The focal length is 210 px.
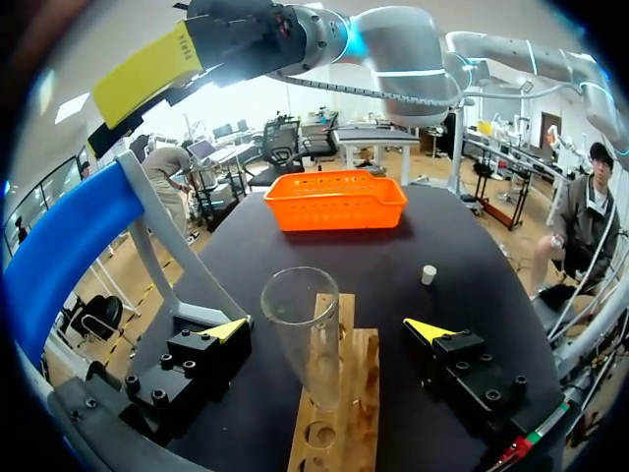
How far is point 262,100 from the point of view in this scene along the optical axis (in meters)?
4.050

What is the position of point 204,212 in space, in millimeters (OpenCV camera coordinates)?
(-1340, -369, 2057)

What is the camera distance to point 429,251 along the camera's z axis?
0.365m

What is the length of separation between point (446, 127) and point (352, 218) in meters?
4.560

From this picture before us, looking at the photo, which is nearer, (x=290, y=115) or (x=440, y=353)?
(x=440, y=353)

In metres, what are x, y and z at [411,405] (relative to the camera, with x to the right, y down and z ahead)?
(0.097, 0.177, 0.166)

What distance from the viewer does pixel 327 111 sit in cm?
337.4

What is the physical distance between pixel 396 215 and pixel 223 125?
5800mm

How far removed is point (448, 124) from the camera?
3.245m

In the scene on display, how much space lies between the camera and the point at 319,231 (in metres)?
0.447

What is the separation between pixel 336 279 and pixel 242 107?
220.25 inches

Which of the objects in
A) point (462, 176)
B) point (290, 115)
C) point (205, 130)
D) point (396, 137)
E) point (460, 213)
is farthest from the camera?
point (290, 115)

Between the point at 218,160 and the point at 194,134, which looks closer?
the point at 218,160

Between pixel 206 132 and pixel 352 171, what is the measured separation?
3.284 m

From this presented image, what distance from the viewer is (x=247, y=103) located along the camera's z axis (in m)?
4.077

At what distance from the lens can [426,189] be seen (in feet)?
1.933

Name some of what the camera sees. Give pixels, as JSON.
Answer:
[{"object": "tube", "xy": [307, 344]}]

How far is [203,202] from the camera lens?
2122 mm
